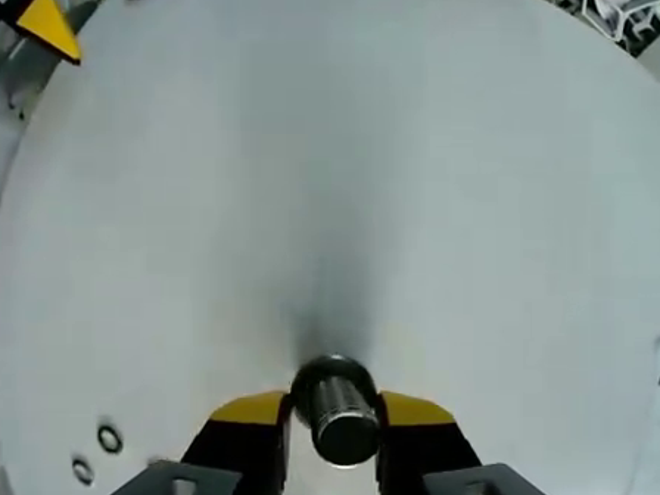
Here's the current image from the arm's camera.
How far is the spot near x=338, y=414 from where the picture was taken? A rough figure will do. Write numbers in words.
three inches
How much more remote from the camera is the surface at x=573, y=183 than the surface at x=569, y=330? A rough figure will do. Write numbers in words.
one inch
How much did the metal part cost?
Can't tell from the photo.
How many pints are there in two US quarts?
There are four pints in two US quarts.
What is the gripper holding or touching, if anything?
A dark, shiny metal cylinder.
How far would I have to move to get from the surface at x=75, y=240 to the spot near x=338, y=414 in a straight line? A rough figure will do. Write numbers in words.
seven inches
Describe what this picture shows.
A gripper with yellow-tipped fingers has a shiny metal cylindrical part between them, above a pale, rounded surface with a couple of small dark rings on it.
